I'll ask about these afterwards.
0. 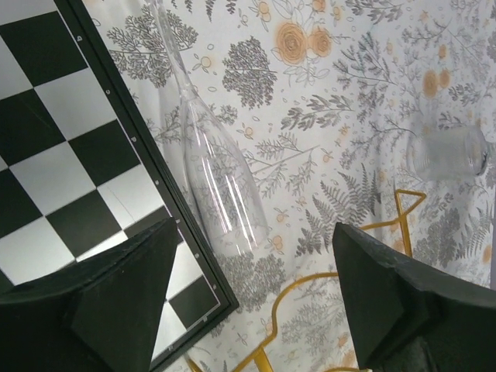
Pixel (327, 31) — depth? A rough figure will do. 0.35 meters, roughly.
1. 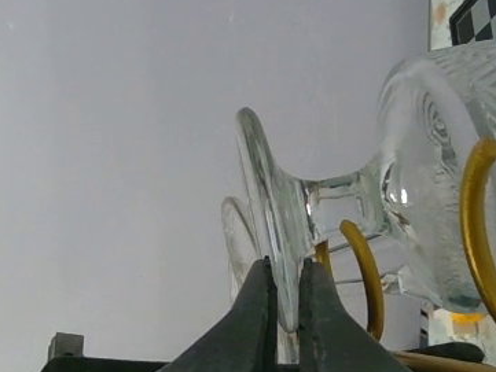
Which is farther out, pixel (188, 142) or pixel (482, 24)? Pixel (188, 142) is more distant.
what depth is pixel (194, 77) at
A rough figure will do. It's roughly 0.88 meters from the lens.
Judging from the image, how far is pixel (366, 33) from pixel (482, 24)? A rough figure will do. Just about 0.28 meters.
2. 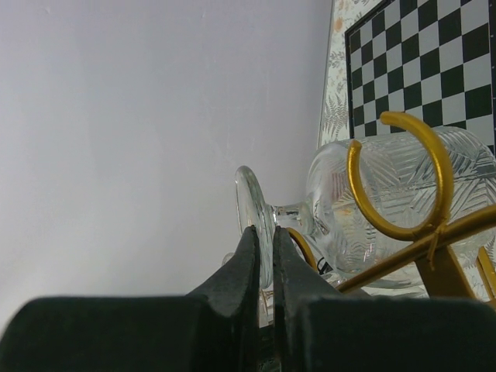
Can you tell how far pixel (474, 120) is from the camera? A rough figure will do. It's 0.39 meters away.
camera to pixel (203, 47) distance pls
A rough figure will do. It's 0.78 meters away.
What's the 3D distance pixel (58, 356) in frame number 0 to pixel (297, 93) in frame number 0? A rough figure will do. Somewhere around 0.32 meters.
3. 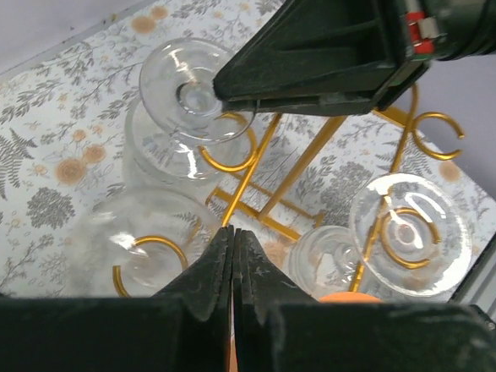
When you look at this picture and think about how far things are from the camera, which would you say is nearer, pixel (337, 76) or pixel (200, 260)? Pixel (200, 260), by the look of it.
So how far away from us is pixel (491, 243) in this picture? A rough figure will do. Estimated at 0.61 meters.
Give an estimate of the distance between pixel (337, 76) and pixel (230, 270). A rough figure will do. Approximately 0.11 meters.
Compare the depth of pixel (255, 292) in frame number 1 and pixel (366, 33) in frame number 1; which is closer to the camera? Should be pixel (255, 292) in frame number 1.
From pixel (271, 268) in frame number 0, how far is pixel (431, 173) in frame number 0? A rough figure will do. The distance is about 0.31 meters.
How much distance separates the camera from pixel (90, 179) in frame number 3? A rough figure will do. About 0.51 meters from the camera.
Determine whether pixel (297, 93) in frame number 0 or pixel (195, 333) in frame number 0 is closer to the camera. Pixel (195, 333) in frame number 0 is closest.
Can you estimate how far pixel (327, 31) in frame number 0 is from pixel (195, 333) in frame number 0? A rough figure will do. My estimate is 0.33 meters.
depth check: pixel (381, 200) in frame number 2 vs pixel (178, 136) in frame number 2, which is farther Pixel (178, 136) in frame number 2 is the more distant one.
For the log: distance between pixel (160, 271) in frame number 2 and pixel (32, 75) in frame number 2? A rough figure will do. It comes to 0.54 meters.
